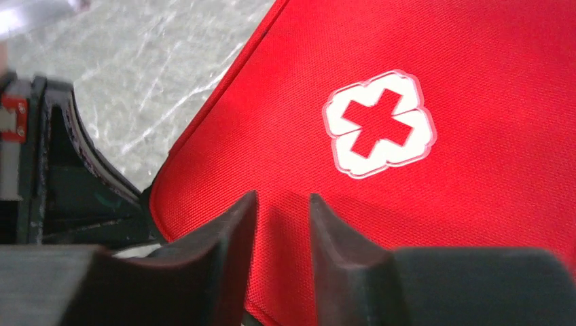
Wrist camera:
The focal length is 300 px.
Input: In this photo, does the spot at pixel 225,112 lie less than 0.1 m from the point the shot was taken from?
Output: Nope
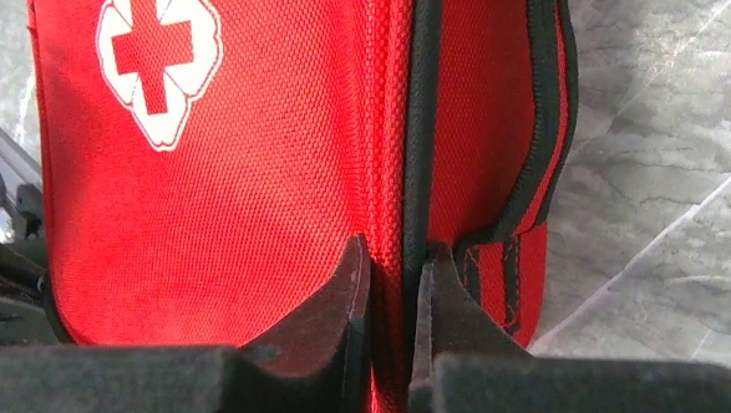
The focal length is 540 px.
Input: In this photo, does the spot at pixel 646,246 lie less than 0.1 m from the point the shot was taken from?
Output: Nope
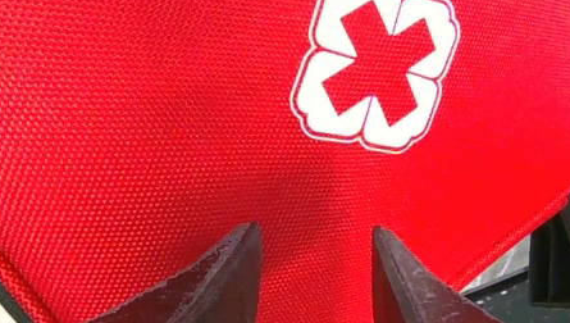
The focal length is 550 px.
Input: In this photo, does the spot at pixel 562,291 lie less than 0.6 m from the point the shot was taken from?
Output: Yep
